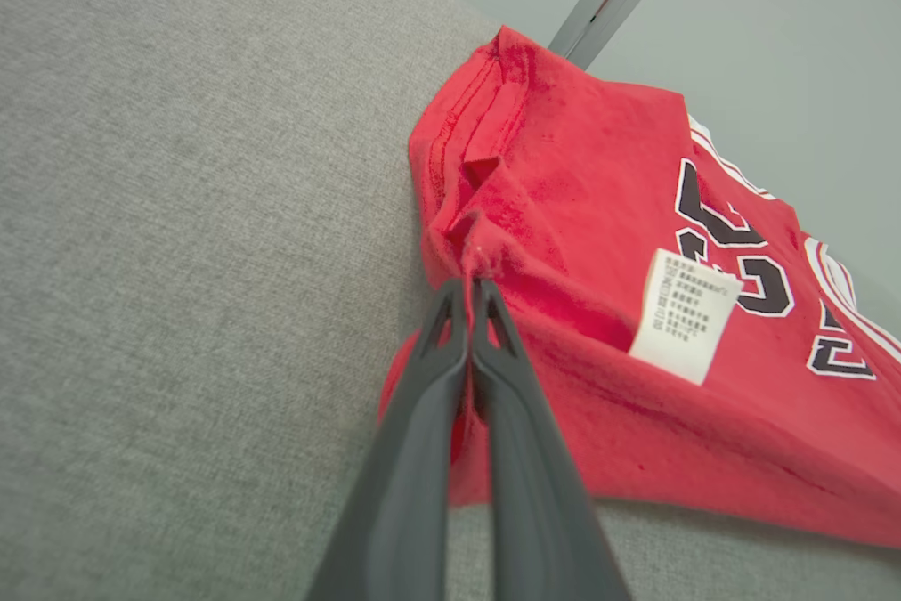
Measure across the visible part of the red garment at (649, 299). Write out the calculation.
Physical size ≈ 29.8 cm
Opposite edges: (458, 68), (848, 538)
Size in the image = sqrt((848 - 458)^2 + (538 - 68)^2) = 611 px
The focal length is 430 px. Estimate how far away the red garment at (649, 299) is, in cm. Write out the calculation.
Depth = focal length * physical size / size in the image = 430 * 29.8 / 611 = 21.0 cm
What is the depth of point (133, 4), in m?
0.170
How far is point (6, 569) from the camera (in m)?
0.079
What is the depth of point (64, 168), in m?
0.121
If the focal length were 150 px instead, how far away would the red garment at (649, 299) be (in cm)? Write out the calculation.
Depth = focal length * physical size / size in the image = 150 * 29.8 / 611 = 7.3 cm
